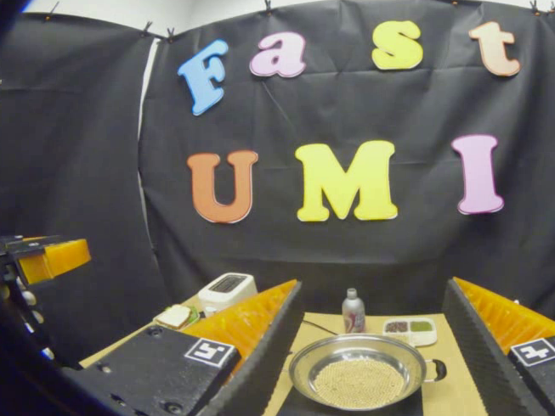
[INFO] farther from lens, the seasoning tray near (410, 330) or the shallow metal pot near (359, 377): The seasoning tray
[INFO] direct distance the surface at (431, 188)–the small bottle near (353, 312): 50.6 centimeters
[INFO] the surface at (518, 131) to the small plate near (174, 316) straight line: 140.4 centimeters
[INFO] camera depth of the small bottle near (353, 312): 69.3 centimeters
[INFO] the small plate near (174, 316) z distance from camera: 87.4 centimeters
[INFO] distance from camera to the surface at (196, 39): 118.6 centimeters
[INFO] spatial distance the shallow metal pot near (359, 377) to the seasoning tray near (410, 330): 28.1 centimeters
